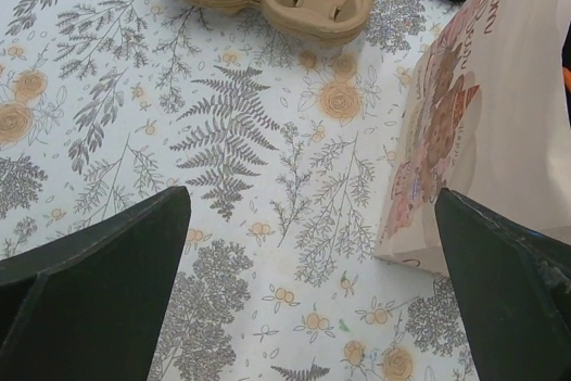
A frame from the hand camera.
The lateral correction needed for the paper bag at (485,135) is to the right.
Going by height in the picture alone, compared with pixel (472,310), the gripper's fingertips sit higher.
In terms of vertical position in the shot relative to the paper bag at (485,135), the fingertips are further down.
